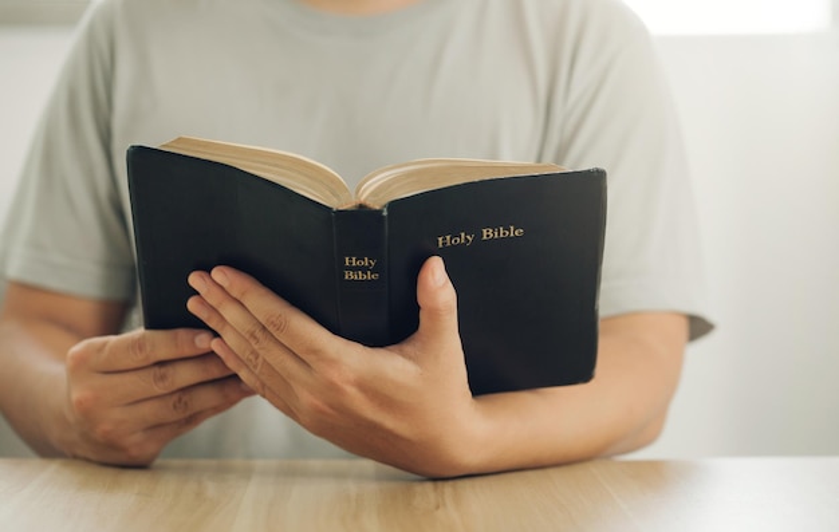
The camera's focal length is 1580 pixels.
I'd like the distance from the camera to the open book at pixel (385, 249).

82.2 centimetres

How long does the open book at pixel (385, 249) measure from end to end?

25.5 centimetres

